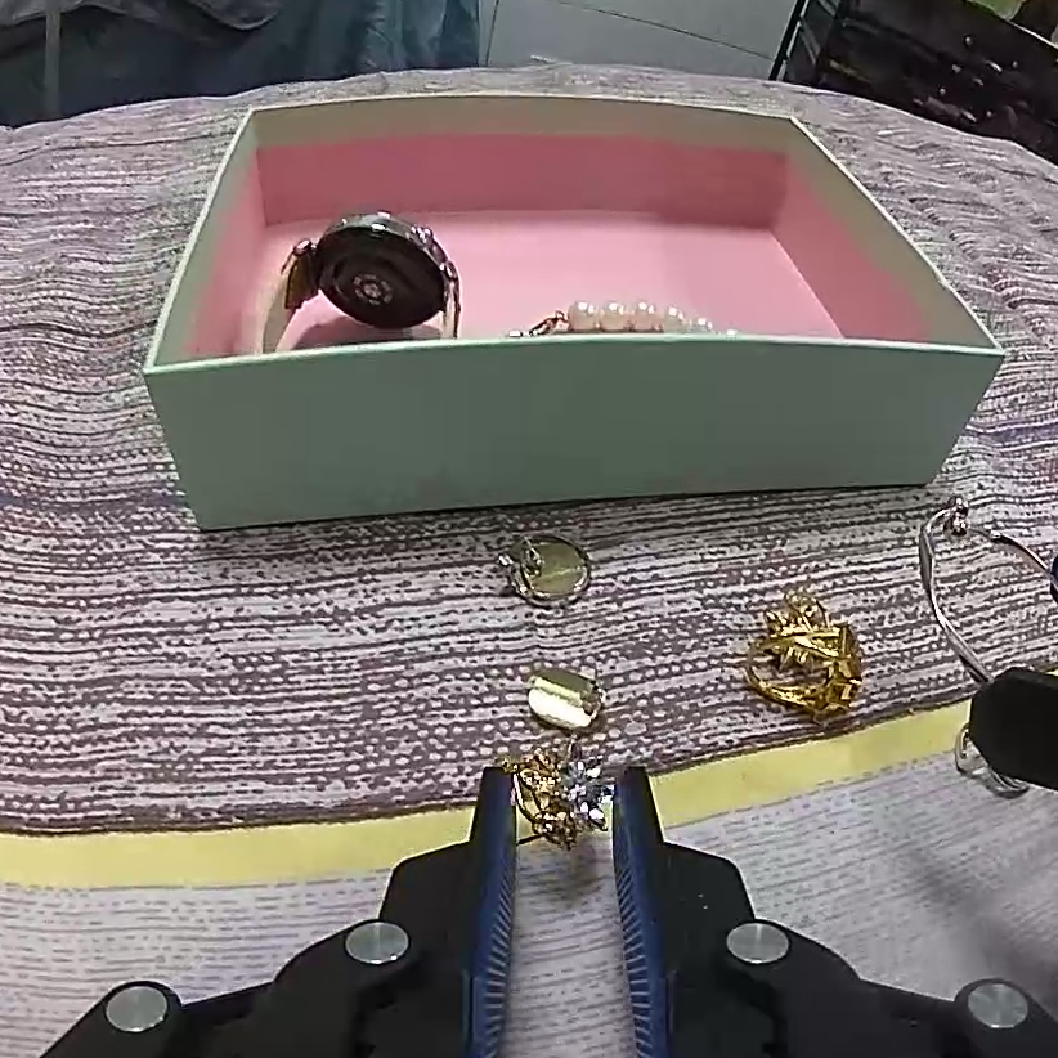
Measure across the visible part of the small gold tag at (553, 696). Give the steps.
Real span ≈ 1.5 cm
Edge pixels: (527, 688), (600, 712)
Span in pixels = √((600 - 527)² + (712 - 688)²) = 77 px
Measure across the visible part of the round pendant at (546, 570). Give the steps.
Real span ≈ 1.8 cm
Edge pixels: (507, 573), (589, 567)
Span in pixels = √((589 - 507)² + (573 - 567)²) = 82 px
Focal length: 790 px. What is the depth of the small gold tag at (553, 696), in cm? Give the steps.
Depth = focal length × real span / span in pixels = 790 × 1.5 / 77 = 15.4 cm
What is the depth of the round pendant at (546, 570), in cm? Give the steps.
Depth = focal length × real span / span in pixels = 790 × 1.8 / 82 = 17.3 cm
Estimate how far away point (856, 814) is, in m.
0.145
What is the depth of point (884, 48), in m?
0.658
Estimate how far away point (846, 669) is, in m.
0.149
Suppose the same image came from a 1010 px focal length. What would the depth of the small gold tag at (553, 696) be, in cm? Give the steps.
Depth = focal length × real span / span in pixels = 1010 × 1.5 / 77 = 19.7 cm
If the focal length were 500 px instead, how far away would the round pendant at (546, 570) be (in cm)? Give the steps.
Depth = focal length × real span / span in pixels = 500 × 1.8 / 82 = 11.0 cm
